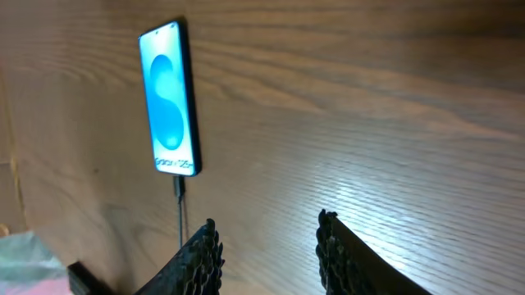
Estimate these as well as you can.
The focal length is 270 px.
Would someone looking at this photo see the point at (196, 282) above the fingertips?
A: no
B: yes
A
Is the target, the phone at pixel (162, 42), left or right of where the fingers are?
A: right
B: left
B
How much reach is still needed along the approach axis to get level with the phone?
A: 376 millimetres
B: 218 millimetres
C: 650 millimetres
B
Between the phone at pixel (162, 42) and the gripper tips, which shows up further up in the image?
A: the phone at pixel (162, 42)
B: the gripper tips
A
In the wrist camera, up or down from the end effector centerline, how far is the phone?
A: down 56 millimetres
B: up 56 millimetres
B
